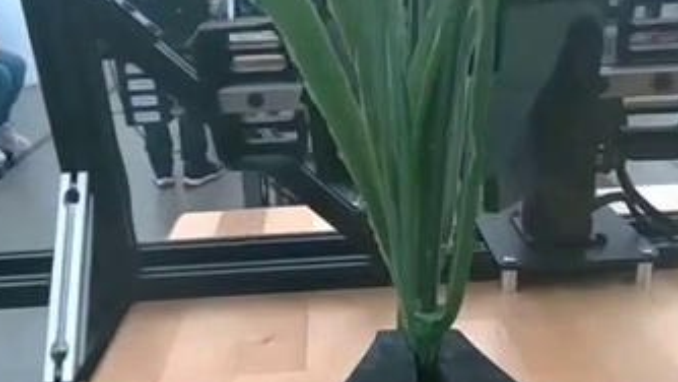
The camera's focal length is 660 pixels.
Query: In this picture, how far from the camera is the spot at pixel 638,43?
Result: 22.7 centimetres
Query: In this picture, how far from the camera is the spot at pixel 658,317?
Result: 44.9 centimetres
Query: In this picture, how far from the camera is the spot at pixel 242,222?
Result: 64.7 centimetres
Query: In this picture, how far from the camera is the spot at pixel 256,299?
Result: 51.2 centimetres
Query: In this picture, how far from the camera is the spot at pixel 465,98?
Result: 10.1 centimetres
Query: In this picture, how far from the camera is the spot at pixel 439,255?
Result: 10.2 centimetres
